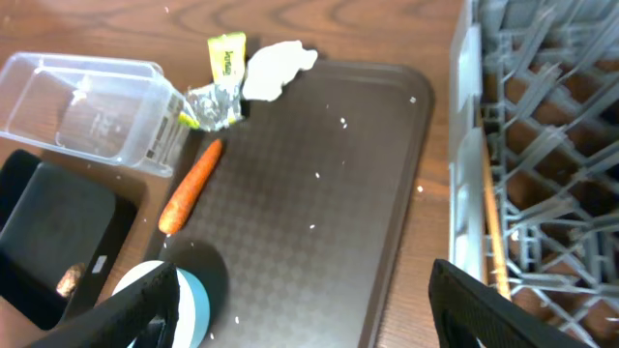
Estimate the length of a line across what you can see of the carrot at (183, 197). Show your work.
Actual size ~ 13.2 cm
Opposite edges: (165, 232), (215, 140)
Apparent size = sqrt((215 - 165)**2 + (232 - 140)**2) = 105 px
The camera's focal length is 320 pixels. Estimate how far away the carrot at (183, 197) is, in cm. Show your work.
Depth = focal length * actual size / apparent size = 320 * 13.2 / 105 = 40.2 cm
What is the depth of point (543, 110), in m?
0.314
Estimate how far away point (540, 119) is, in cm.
31.3
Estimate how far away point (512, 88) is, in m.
0.326
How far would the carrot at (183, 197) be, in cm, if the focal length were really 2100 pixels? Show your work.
Depth = focal length * actual size / apparent size = 2100 * 13.2 / 105 = 264.0 cm
